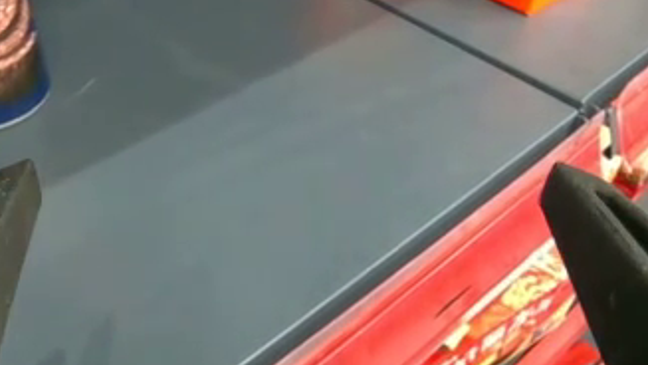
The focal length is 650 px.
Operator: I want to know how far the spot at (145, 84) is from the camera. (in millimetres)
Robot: Its depth is about 338 mm.
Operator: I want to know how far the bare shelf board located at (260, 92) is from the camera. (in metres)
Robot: 0.340 m, roughly.
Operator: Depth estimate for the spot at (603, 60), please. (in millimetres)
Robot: Around 375 mm.
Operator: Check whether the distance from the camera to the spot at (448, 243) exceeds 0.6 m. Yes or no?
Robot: No
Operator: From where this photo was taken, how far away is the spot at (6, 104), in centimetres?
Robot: About 30.1 cm from the camera.
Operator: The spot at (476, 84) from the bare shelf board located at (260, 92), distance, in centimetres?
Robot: That's roughly 11.3 cm.
